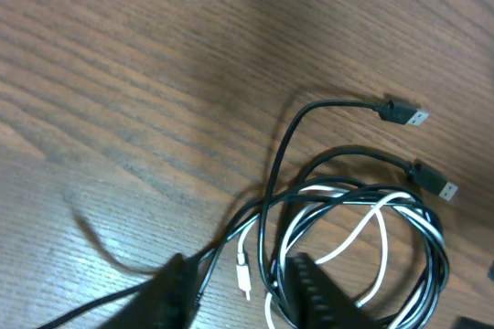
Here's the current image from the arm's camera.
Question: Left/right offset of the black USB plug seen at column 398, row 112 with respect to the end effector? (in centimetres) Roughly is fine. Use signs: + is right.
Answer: +12

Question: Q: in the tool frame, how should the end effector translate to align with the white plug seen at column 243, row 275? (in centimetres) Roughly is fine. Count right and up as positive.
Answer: +0, -9

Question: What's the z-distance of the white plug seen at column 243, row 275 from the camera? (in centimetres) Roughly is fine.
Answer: 21

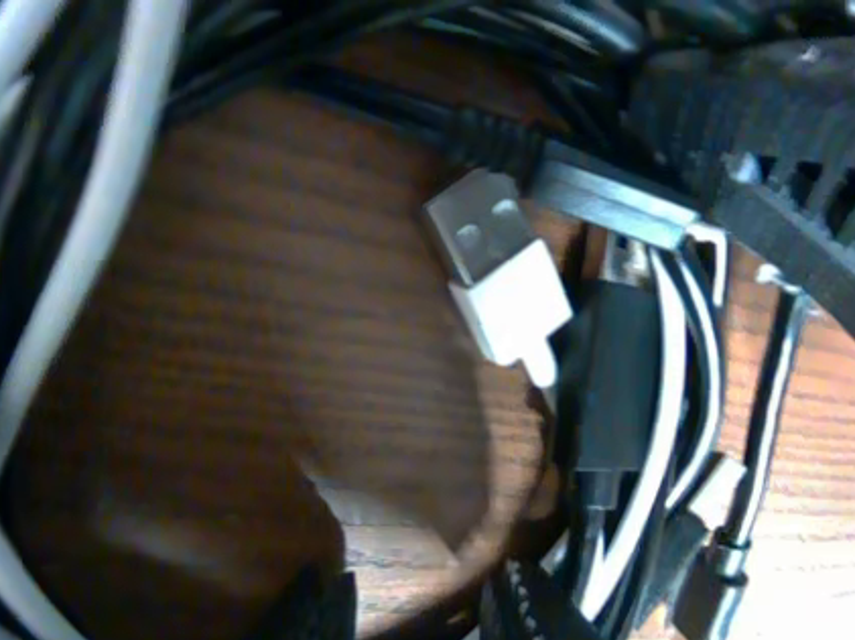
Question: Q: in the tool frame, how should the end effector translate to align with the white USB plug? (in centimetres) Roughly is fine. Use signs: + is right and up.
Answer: +1, +4

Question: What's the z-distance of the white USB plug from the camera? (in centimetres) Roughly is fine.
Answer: 9

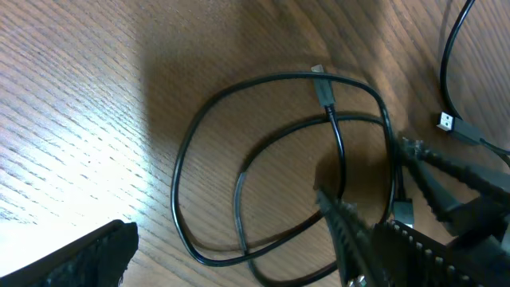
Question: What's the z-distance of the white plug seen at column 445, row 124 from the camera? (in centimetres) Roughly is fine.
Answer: 21

